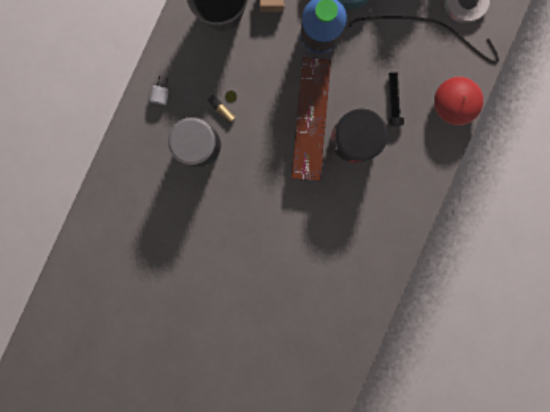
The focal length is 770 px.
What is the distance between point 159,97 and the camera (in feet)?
3.801

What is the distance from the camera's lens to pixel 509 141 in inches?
73.40

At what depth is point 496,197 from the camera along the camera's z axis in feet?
6.130

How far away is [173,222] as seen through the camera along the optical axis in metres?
1.191

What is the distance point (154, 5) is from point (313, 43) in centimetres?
86.2

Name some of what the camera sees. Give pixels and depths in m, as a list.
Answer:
- can (359, 135): 1.076 m

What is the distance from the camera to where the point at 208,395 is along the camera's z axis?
119.8 cm

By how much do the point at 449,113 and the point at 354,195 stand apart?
7.53 inches

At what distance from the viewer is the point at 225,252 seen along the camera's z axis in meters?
1.192

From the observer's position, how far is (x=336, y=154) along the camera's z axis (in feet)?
3.867

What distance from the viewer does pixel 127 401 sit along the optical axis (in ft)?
3.932

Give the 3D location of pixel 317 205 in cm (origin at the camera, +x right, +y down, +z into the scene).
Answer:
(6.6, -0.1, 118.9)

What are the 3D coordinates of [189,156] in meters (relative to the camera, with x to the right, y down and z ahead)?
(-0.119, -0.069, 1.066)
